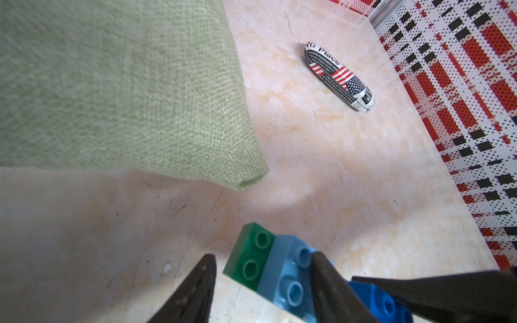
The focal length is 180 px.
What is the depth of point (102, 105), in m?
0.07
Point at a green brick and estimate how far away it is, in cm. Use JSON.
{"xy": [243, 269], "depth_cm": 10.0}
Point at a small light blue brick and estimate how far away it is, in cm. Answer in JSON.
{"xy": [284, 285], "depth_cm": 8.9}
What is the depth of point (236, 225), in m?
0.18
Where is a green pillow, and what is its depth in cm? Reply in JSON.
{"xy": [122, 85], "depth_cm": 6.6}
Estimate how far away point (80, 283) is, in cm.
12.5
